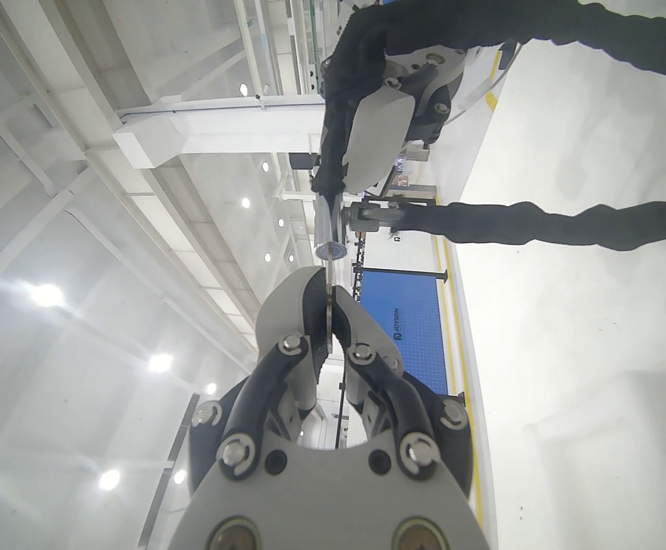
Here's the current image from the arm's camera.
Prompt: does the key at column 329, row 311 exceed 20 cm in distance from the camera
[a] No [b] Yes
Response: [a]

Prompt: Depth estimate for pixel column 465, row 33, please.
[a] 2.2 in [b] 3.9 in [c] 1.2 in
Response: [b]

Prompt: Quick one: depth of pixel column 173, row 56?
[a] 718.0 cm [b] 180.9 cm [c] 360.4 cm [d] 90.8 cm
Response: [c]

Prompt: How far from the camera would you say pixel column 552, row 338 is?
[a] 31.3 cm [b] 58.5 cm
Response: [a]

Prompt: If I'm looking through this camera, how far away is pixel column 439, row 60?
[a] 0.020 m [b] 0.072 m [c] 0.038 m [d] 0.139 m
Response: [d]

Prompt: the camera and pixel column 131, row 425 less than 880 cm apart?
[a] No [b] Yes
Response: [b]

